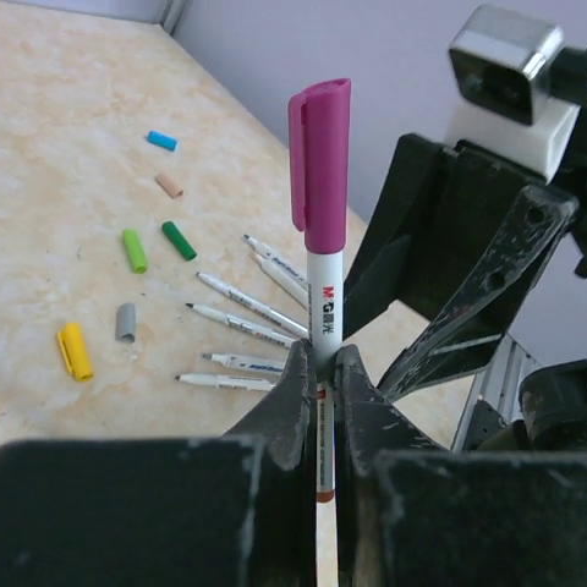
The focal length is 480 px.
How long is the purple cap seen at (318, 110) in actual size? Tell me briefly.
My estimate is 4.0 centimeters.

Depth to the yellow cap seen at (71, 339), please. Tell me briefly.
Roughly 31.8 centimeters.

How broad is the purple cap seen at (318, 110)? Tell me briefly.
Looks like 1.4 centimeters.

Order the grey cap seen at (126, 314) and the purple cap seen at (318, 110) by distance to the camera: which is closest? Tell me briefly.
Going with the purple cap.

